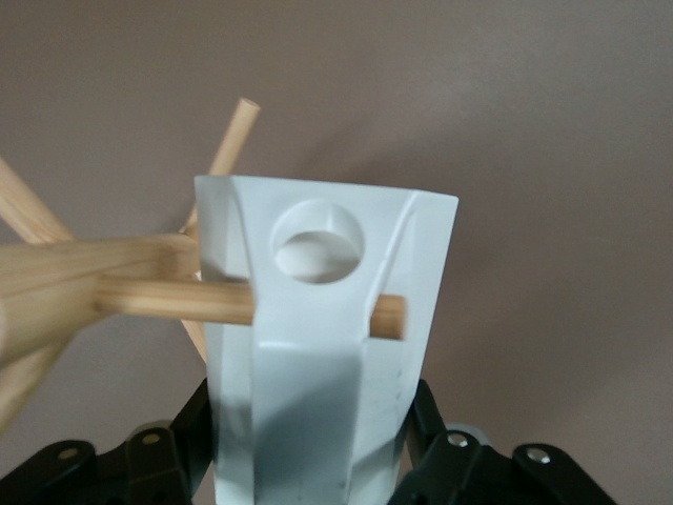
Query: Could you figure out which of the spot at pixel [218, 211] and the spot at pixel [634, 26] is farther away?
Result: spot at pixel [634, 26]
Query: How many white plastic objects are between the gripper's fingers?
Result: There is one white plastic object between the fingers.
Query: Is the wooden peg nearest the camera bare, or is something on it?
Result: It isn't bare, as a white plastic object is on it.
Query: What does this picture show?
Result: A white plastic object with a round recess is between black gripper fingers, with a wooden peg of a wooden rack passing through it, against a plain brownish-grey background.
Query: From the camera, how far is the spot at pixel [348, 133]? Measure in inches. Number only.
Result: 14.2
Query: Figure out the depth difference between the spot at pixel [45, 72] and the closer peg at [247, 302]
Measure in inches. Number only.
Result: 9.1
